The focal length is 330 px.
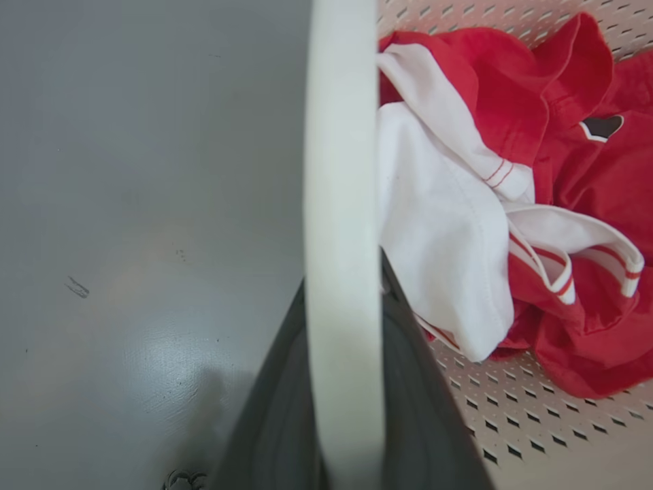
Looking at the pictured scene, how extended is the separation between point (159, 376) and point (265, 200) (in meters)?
0.126

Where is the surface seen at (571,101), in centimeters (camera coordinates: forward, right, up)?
(15.7, 12.3, 7.2)

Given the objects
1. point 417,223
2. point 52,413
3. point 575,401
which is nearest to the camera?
point 417,223

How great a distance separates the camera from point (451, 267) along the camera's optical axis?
130mm

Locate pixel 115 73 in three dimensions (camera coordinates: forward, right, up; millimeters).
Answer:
(172, -112, 91)

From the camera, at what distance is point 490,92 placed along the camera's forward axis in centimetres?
14.8

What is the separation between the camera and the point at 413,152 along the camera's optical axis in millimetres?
127

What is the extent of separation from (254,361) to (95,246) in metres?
0.115

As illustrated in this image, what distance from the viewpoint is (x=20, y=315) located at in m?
0.181

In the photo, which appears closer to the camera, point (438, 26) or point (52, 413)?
point (438, 26)

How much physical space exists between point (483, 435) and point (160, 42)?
10.14 inches

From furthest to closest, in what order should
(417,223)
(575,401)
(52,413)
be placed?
(52,413) → (575,401) → (417,223)

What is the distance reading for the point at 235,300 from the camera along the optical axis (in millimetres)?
210

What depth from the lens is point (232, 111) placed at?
0.189 metres

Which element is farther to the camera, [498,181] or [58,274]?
[58,274]

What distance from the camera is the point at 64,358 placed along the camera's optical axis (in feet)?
0.627

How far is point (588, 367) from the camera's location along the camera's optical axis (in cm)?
15.6

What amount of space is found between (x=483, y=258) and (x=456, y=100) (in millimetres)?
62

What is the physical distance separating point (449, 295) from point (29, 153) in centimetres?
21.8

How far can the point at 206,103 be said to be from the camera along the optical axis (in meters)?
0.185

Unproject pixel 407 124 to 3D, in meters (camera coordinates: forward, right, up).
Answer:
(0.126, 0.031, 0.047)

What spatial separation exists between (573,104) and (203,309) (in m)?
0.233

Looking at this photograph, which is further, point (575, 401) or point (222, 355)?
point (222, 355)
